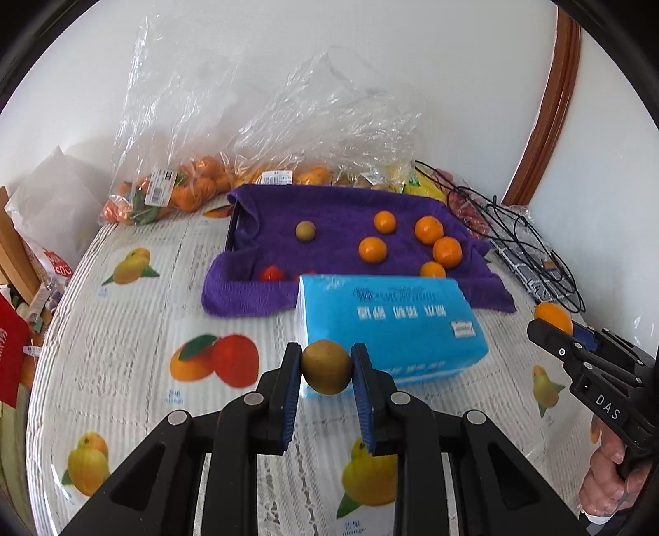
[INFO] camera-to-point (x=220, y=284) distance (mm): 213
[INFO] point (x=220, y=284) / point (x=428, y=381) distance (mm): 213
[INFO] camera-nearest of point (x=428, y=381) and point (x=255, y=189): point (x=428, y=381)
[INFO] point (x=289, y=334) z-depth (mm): 232
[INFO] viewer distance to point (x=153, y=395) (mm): 165
